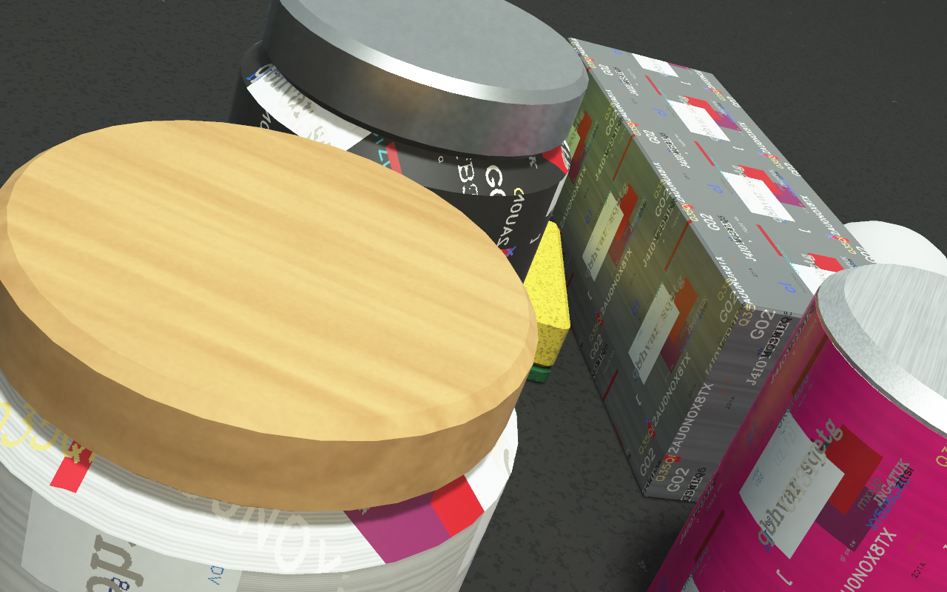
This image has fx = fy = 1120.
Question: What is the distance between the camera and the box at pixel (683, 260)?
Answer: ~13 inches.

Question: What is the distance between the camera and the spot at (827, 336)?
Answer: ~9 inches.

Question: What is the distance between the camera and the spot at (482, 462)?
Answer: ~6 inches.

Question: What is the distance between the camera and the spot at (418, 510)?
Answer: ~6 inches.

